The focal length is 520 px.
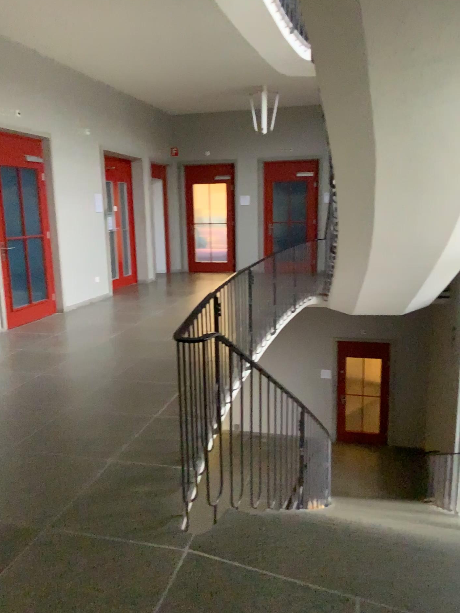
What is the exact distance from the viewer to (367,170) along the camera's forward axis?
14.2ft

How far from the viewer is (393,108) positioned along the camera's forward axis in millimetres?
3618

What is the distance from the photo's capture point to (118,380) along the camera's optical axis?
4.37 m

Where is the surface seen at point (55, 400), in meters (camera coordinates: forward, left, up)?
(3.94, 1.32, -0.71)

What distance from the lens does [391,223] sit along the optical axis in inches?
190

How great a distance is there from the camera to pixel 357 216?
4757 mm

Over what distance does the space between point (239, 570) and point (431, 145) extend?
3.29 m

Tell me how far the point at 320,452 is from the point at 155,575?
2.87 m

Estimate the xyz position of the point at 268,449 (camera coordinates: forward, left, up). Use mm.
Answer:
(3195, -238, -878)

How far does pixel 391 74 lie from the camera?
333 centimetres

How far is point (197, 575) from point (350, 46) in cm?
307

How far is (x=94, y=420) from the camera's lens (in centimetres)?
358

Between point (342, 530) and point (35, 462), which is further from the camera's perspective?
point (35, 462)

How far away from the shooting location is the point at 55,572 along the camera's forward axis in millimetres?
2112

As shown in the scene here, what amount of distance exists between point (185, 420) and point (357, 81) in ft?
8.35

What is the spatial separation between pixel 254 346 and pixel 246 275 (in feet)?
2.25

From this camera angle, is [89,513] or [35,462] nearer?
[89,513]

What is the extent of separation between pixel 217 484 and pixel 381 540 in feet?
2.99

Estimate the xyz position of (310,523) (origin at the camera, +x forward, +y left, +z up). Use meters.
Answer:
(2.41, -0.37, -1.00)

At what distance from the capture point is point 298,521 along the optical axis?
7.99 ft
